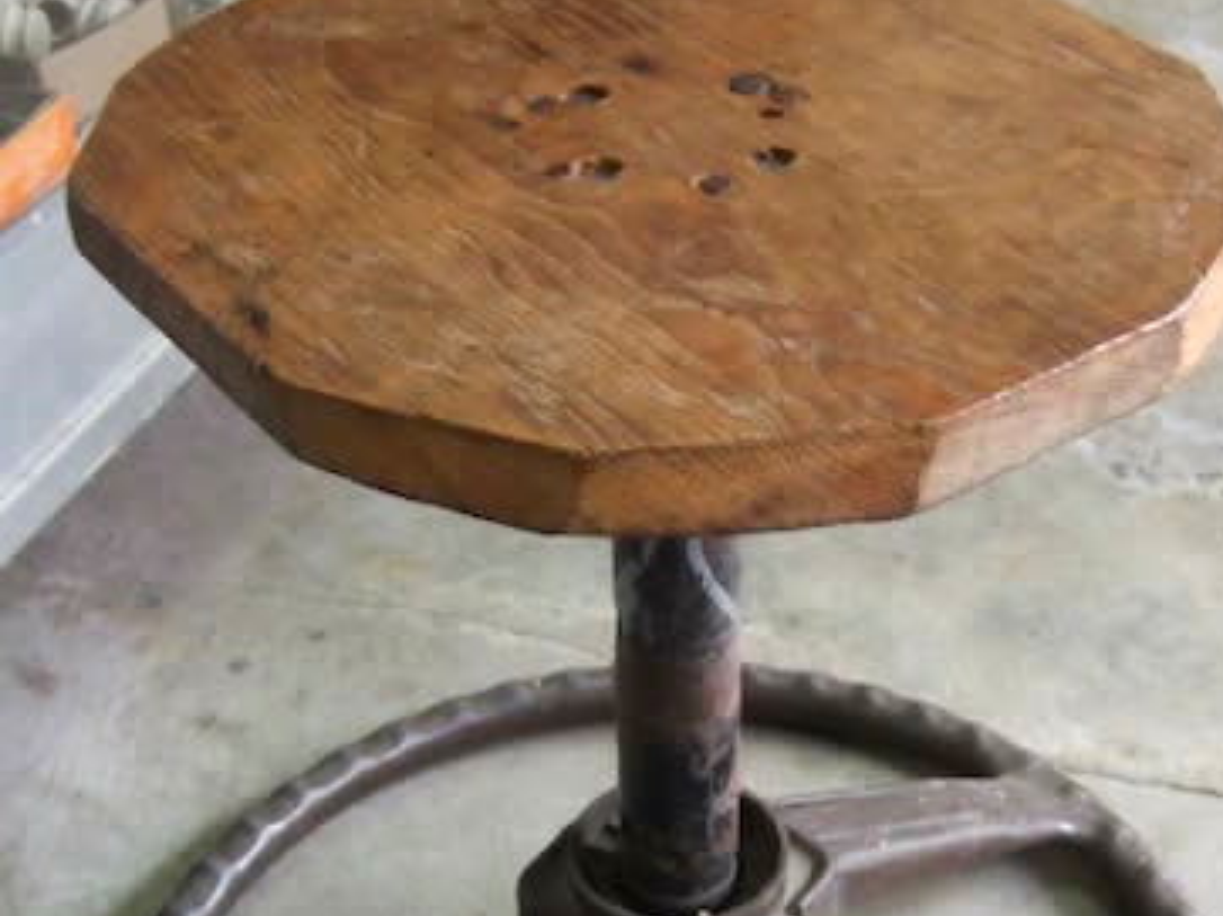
<question>How far is the stained wood top at (670,224) located from the metal shaft at (677,721)?</question>
<answer>approximately 0.218 meters</answer>
<question>Is the stained wood top at (670,224) or is the metal shaft the farther one from the camera?</question>
<answer>the metal shaft</answer>
